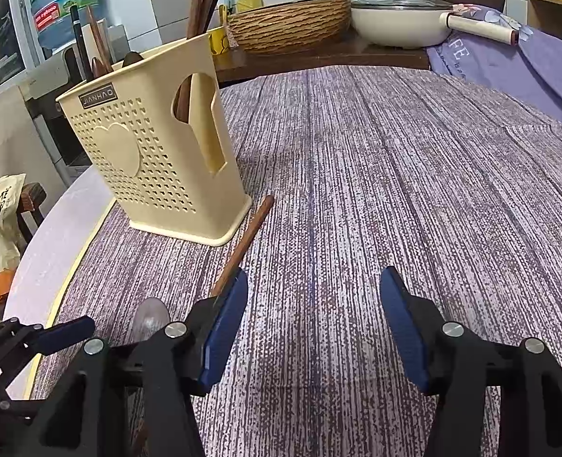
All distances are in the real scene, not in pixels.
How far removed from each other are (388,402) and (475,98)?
0.42 metres

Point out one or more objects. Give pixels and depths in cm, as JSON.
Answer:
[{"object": "chopstick", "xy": [245, 241], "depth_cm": 23.3}, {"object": "holder", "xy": [154, 159], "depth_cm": 19.1}, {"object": "white pan", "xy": [403, 20], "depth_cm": 50.9}]

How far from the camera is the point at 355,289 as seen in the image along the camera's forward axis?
0.611 ft

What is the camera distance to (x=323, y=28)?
655 mm

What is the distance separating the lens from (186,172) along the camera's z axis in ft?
0.63

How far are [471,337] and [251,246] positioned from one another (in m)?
0.18

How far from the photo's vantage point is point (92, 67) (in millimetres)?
207

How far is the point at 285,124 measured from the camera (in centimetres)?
37.6

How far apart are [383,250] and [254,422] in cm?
14.4

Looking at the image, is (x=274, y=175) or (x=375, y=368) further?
(x=274, y=175)

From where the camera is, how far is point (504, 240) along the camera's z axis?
0.574 ft

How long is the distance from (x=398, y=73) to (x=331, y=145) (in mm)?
280

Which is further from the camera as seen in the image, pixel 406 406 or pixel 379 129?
pixel 379 129

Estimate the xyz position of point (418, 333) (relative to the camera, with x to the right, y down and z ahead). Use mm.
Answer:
(40, 32, 77)

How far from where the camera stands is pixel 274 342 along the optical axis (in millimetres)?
173

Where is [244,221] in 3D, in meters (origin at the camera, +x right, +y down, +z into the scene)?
(-0.032, -0.006, 0.258)

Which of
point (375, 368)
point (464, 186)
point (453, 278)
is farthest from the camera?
point (464, 186)

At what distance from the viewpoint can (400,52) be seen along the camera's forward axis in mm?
577
